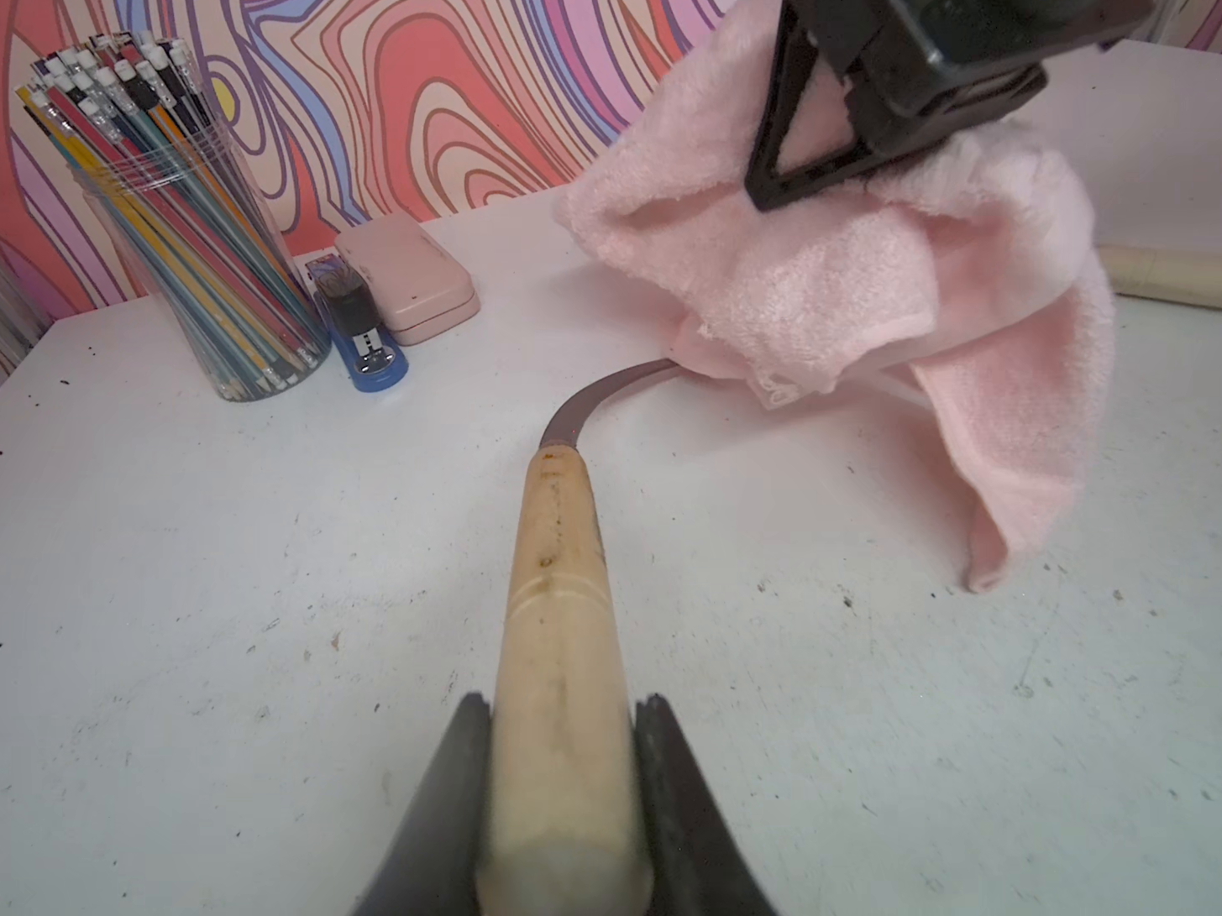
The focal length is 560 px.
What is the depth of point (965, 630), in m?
0.203
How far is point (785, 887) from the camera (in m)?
0.162
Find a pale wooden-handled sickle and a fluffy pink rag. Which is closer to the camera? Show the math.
Pale wooden-handled sickle: at (562, 852), depth ≈ 6.2 cm
Fluffy pink rag: at (937, 272), depth ≈ 18.5 cm
Compare the depths: 6.2 < 18.5
Closer to the camera: pale wooden-handled sickle
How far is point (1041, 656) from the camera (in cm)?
19.2
